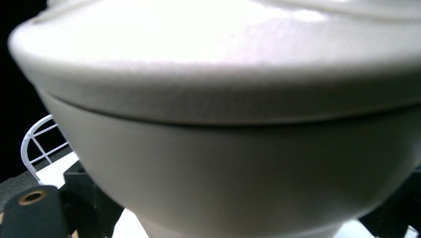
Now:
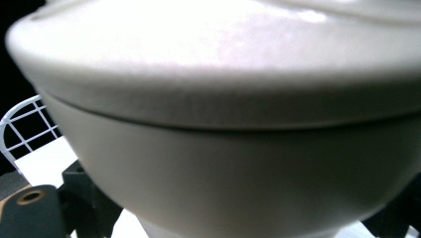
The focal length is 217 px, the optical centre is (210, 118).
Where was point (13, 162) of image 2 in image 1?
[34, 173]
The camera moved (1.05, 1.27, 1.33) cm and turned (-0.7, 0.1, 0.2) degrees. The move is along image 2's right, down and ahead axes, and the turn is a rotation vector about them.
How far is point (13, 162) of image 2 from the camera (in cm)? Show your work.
Same point in image 1: (34, 173)
Lens distortion: small
Without the rotation = (34, 173) rotated by (0.7, -0.1, -0.2) degrees = (34, 171)
Disparity in x = 34 − 13 = 21 px
Pixels from centre = 34 − 210 = -176 px
Depth = (focal length × move right − pixels from centre × move ahead) ÷ disparity = (217 × 1.05 − (-176) × 1.33) ÷ 21 = (227.85 − (-234.08)) ÷ 21 = 461.93 ÷ 21 = 22.0 cm
